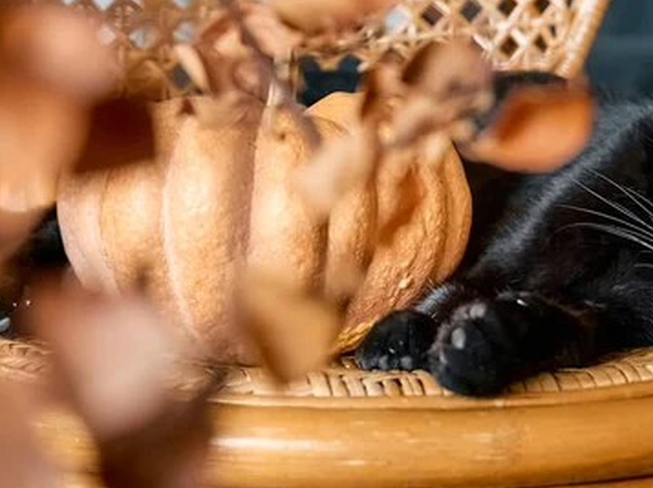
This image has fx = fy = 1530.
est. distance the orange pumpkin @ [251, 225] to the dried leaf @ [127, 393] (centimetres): 19.7
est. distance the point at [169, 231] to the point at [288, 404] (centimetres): 8.2
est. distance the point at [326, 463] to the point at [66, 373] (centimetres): 18.2
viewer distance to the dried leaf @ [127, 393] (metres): 0.335
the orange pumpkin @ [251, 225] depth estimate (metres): 0.528
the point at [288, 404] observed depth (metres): 0.518
